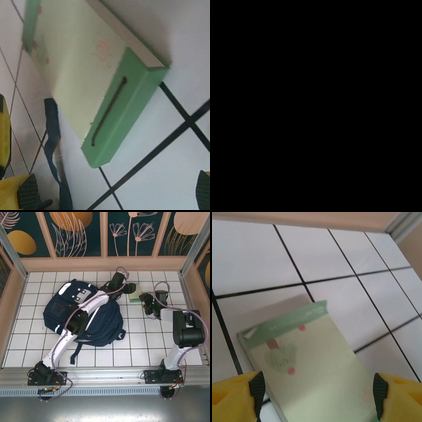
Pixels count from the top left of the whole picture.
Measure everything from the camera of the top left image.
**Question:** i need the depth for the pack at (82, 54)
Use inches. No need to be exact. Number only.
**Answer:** 6

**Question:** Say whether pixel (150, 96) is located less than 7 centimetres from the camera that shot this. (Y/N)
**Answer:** N.

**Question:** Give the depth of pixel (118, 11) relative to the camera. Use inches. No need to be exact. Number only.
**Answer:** 6

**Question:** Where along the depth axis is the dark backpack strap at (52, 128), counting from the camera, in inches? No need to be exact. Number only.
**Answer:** 10

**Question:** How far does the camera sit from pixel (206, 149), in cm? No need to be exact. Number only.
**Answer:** 11

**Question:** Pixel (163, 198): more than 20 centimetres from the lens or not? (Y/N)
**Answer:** N.

